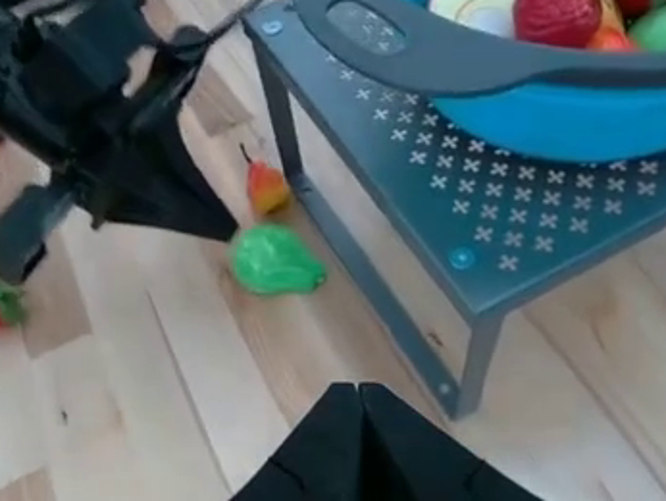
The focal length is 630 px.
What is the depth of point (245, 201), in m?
0.45
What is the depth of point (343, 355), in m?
0.38
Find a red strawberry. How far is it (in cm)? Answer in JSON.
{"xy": [557, 8], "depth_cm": 22.8}
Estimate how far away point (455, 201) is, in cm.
25.6
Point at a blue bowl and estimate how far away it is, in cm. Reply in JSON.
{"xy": [578, 122], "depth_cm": 21.1}
